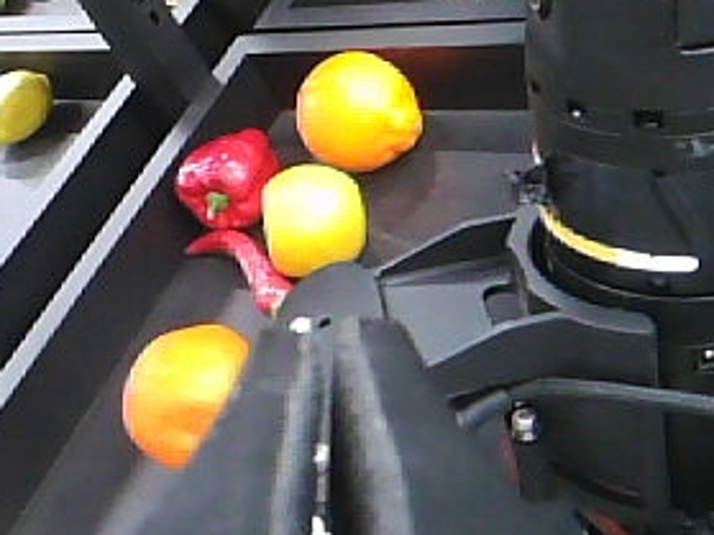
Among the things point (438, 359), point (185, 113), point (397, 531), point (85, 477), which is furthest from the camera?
point (185, 113)

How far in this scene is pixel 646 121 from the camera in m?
0.29

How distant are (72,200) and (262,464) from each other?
38.43 inches

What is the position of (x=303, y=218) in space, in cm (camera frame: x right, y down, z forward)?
(-3.8, -3.3, 87.9)

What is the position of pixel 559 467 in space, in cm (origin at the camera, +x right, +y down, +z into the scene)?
(6.2, 6.0, 39.7)

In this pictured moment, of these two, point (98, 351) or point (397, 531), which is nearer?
point (397, 531)

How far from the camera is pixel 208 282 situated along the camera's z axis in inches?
38.56

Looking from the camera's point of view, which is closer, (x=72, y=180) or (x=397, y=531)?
(x=397, y=531)

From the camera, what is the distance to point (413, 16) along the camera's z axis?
3.210ft

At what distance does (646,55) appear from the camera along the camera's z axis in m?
0.29

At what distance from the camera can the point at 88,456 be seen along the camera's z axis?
0.92 m

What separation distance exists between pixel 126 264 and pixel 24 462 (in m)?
0.16

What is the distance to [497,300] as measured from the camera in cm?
37.7

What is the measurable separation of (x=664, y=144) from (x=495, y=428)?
16.7 centimetres

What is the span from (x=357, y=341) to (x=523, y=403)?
9.97 inches

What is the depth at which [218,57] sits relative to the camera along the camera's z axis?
1.16 metres

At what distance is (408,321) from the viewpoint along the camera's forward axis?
374 millimetres

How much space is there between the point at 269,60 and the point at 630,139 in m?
0.77

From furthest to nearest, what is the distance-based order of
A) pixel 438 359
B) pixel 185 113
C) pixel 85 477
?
1. pixel 185 113
2. pixel 85 477
3. pixel 438 359

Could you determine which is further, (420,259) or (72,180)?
(72,180)

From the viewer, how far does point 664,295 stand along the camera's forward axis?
31.4 cm

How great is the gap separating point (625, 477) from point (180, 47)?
70.8cm

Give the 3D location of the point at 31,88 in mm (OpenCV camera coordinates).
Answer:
(-315, -172, 1191)
